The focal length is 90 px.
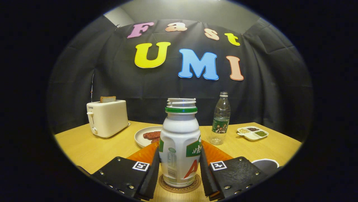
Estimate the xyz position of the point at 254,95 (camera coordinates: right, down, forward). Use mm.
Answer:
(712, -96, 679)

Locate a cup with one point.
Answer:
(265, 162)

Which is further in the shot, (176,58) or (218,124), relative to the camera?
(176,58)

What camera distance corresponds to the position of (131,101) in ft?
2.150

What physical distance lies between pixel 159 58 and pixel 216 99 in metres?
0.604

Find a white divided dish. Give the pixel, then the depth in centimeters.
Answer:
(252, 133), 29.4 centimeters

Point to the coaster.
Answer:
(180, 189)

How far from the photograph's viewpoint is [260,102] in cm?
65.2

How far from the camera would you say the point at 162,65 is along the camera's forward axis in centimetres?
66.4

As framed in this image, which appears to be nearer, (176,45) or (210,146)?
(210,146)

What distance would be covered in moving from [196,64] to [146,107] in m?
0.566

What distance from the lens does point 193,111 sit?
0.323 ft

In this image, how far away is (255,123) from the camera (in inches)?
18.45

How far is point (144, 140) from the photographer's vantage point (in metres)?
0.273

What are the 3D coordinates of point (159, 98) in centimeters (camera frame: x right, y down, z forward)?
(-16.9, -5.3, 67.8)

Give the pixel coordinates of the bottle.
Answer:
(180,145)

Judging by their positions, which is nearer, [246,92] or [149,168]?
[149,168]

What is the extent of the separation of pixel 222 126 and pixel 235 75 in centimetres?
68.7

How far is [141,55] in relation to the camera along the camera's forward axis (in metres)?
0.636

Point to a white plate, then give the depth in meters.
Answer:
[139,138], 0.283 meters

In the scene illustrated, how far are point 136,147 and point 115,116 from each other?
192mm

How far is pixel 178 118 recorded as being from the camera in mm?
96
